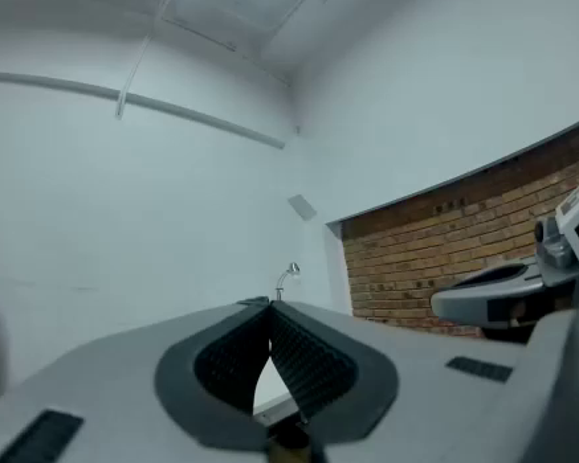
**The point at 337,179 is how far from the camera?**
Roughly 54.7 in

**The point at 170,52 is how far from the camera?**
Roughly 37.5 in

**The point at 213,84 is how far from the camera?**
Roughly 46.0 in

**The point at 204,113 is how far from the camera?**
Roughly 42.7 in

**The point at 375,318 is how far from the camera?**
Roughly 50.3 in

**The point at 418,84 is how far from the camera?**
Roughly 37.6 in

